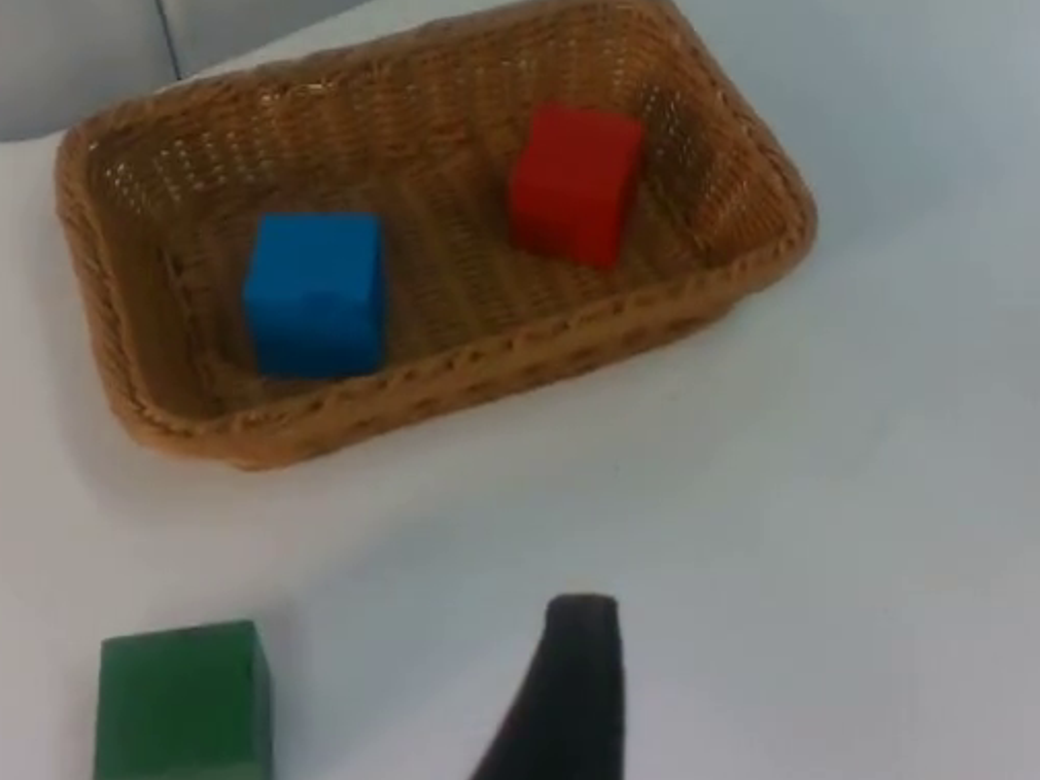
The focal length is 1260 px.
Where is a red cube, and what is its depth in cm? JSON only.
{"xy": [577, 186], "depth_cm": 53.8}
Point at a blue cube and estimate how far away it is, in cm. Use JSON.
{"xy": [314, 293], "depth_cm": 49.8}
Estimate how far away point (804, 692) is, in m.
0.467
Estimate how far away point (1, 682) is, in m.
0.464
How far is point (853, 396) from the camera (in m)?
0.550
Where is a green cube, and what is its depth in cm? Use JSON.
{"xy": [184, 711], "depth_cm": 40.7}
